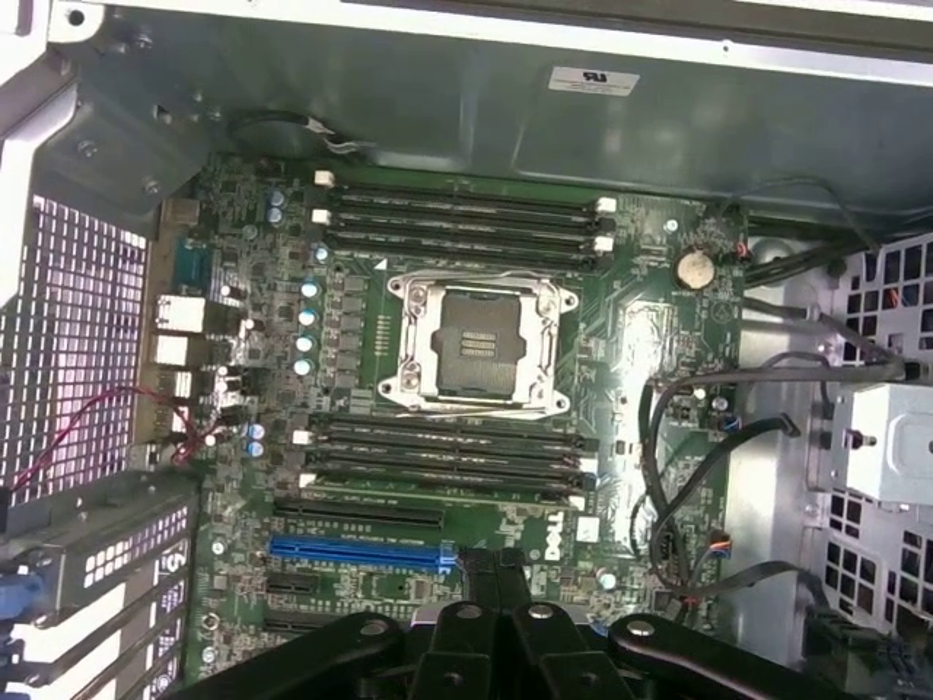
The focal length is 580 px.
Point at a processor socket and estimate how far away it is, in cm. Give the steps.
Location: (477, 349)
Edge pixels: (401, 336), (556, 349)
Apparent size = √((556 - 401)² + (349 - 336)²) = 156 px
Real size ≈ 8.4 cm
Distance = focal length · real size / apparent size = 580 · 8.4 / 156 = 31.2 cm
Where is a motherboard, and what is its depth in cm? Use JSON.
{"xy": [419, 356], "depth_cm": 30.5}
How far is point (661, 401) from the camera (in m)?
0.304
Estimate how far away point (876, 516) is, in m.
0.289
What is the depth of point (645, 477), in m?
0.311
